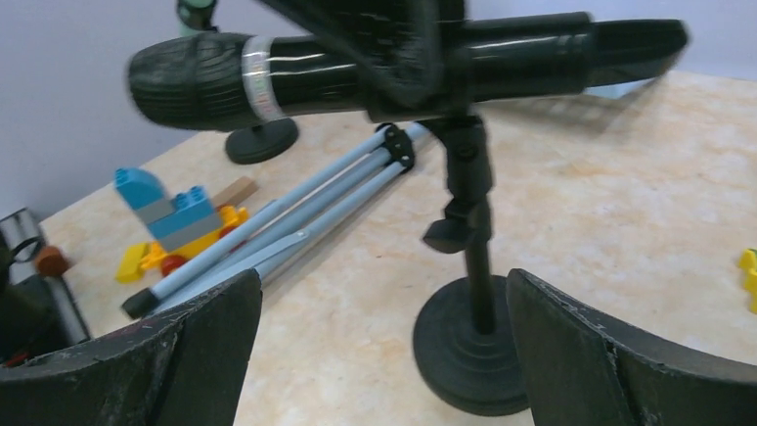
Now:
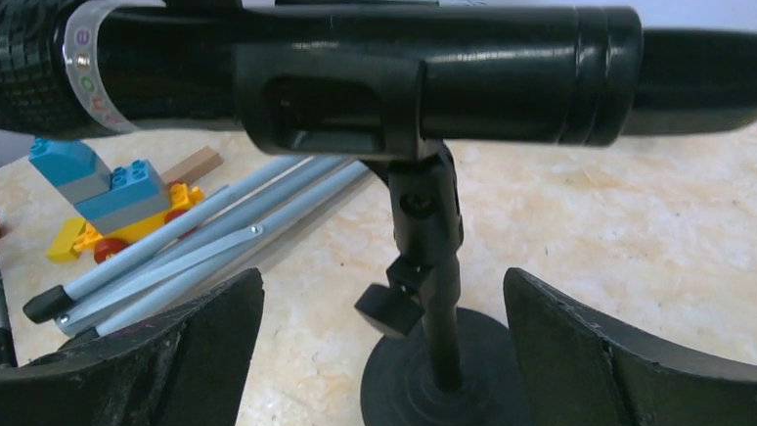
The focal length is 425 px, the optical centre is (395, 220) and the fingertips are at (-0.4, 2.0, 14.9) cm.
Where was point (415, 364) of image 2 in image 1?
[456, 318]
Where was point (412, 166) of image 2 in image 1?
[463, 121]
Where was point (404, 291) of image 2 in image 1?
[458, 220]
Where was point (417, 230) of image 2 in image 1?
[464, 173]
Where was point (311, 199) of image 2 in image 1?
[345, 207]
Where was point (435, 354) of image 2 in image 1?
[474, 304]
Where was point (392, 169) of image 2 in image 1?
[449, 127]
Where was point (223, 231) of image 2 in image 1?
[274, 238]
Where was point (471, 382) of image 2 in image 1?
[505, 326]
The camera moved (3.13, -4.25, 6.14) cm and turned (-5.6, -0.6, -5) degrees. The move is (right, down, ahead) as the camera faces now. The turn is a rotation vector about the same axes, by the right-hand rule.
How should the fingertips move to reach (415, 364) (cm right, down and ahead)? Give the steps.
Match in image 1: (456, 318)
Lens distortion: small
With the camera's turn undone = (456, 318) rotated by (5.6, 0.6, 5) degrees = (453, 280)
Parallax in y = 280 − 364 = -84 px
Pixels from centre = 280 − 220 = 60 px
Depth = (focal length × move down − pixels from centre × move ahead) ÷ parallax = (425 × (-4.25) − 60 × 6.14) ÷ (-84) = (-1806.25 − 368.4) ÷ (-84) = -2174.65 ÷ (-84) = 25.9 cm
Right of the camera = (x − centre x) × depth ÷ focal length = (415 − 395) × 25.9 ÷ 425 = 1.2 cm
Down from the camera = (y − centre y) × depth ÷ focal length = (364 − 220) × 25.9 ÷ 425 = 8.8 cm
Offset = (right, down, depth) − fingertips = (1.2, 8.8, 25.9) − (-0.4, 2.0, 14.9) = (1.6, 6.8, 11.0) cm
Between the fingers? no
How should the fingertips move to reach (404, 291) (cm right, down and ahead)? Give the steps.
Match in image 1: (458, 220)
Lens distortion: small
With the camera's turn undone = (458, 220) rotated by (5.6, 0.6, 5) degrees = (464, 184)
Parallax in y = 184 − 291 = -107 px
Pixels from centre = 184 − 220 = -36 px
Depth = (focal length × move down − pixels from centre × move ahead) ÷ parallax = (425 × (-4.25) − (-36) × 6.14) ÷ (-107) = (-1806.25 − (-221.04)) ÷ (-107) = -1585.21 ÷ (-107) = 14.8 cm
Right of the camera = (x − centre x) × depth ÷ focal length = (404 − 395) × 14.8 ÷ 425 = 0.3 cm
Down from the camera = (y − centre y) × depth ÷ focal length = (291 − 220) × 14.8 ÷ 425 = 2.5 cm
Offset = (right, down, depth) − fingertips = (0.3, 2.5, 14.8) − (-0.4, 2.0, 14.9) = (0.7, 0.5, -0.1) cm
Between the fingers? yes
